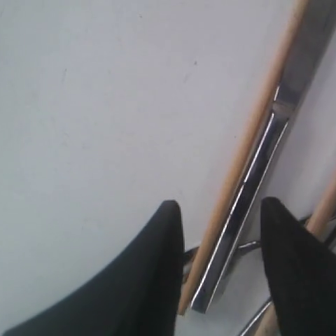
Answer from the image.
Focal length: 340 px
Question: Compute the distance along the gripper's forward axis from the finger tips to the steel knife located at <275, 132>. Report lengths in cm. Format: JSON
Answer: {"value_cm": 6.6}

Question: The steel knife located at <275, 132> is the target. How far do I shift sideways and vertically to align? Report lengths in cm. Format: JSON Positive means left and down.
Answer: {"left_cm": -3.2, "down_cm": -2.0}

